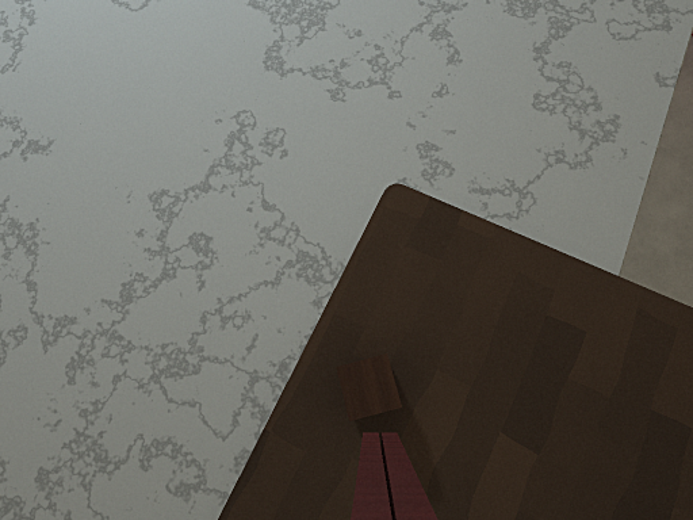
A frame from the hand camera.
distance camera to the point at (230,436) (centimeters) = 33.7
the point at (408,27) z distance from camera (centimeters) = 42.0
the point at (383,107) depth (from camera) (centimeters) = 40.0
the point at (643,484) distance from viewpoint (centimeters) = 31.0
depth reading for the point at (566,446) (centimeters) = 31.9
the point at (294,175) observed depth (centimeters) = 38.9
